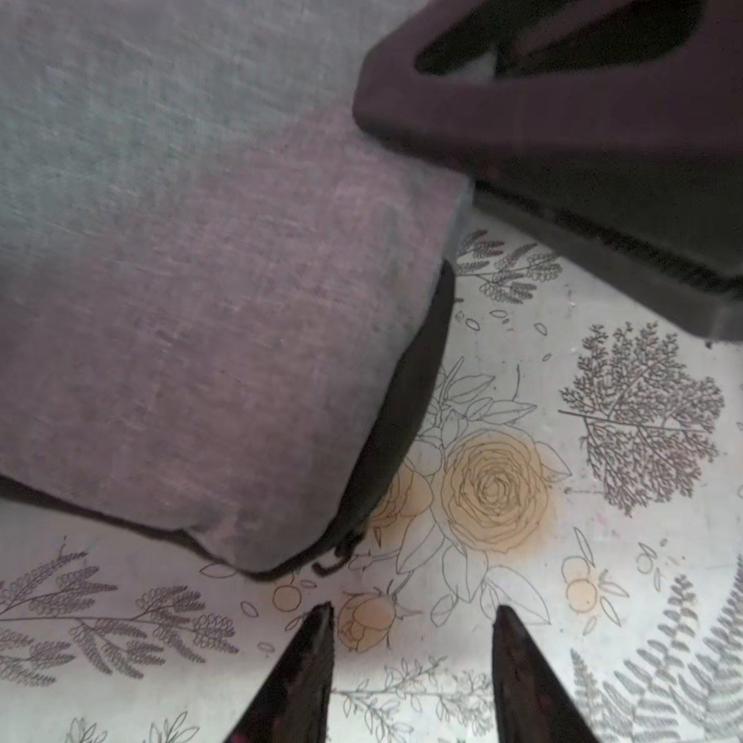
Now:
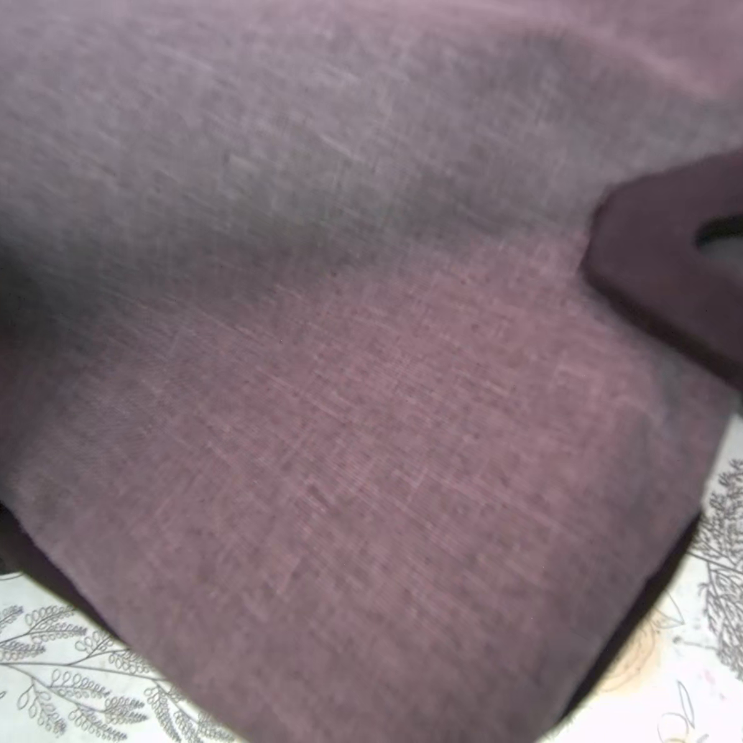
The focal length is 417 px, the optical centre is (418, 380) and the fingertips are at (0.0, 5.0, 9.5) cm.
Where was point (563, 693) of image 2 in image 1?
[351, 413]
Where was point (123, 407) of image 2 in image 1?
out of view
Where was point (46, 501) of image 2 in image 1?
out of view
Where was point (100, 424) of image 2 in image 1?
out of view
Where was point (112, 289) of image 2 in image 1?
out of view
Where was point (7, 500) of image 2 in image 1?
out of view
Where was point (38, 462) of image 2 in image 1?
out of view
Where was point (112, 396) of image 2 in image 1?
out of view
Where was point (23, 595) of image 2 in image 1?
out of view
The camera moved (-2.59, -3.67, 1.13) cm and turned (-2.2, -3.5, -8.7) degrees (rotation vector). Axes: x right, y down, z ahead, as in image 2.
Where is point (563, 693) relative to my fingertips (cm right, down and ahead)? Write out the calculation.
Match in image 1: (351, 413)
Lens distortion: small
Without the rotation = (351, 413) rotated by (2.2, 3.5, 8.7) degrees = (374, 388)
Shift in y = 388 - 693 = -305 px
Pixels from centre = 388 - 380 = 8 px
Depth = (focal length × move down - pixels from centre × move ahead) / shift = (417 × (-3.67) - 8 × 1.13) / (-305) = (-1530.39 - 9.04) / (-305) = -1539.43 / (-305) = 5.0 cm
Right of the camera ≈ 1.8 cm
Down from the camera ≈ 3.6 cm
Offset = (right, down, depth) - fingertips = (1.8, 3.6, 5.0) - (0.0, 5.0, 9.5) = (1.8, -1.4, -4.5) cm
If I closed now, would that point be between the fingertips? no
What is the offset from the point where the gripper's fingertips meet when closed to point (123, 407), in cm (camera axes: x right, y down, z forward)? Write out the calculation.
Match in image 1: out of view, so can't triangulate
Depth by eye ≈ 8.1 cm
Right of the camera = (x - centre x) × depth / focal length = (123 - 418) × 8.1 / 417 = -5.7 cm
Down from the camera = (y - centre y) × depth / focal length = (407 - 380) × 8.1 / 417 = 0.5 cm
Offset = (right, down, depth) - fingertips = (-5.7, 0.5, 8.1) - (0.0, 5.0, 9.5) = (-5.7, -4.5, -1.4) cm
If I closed now, would that point be between the fingertips? no
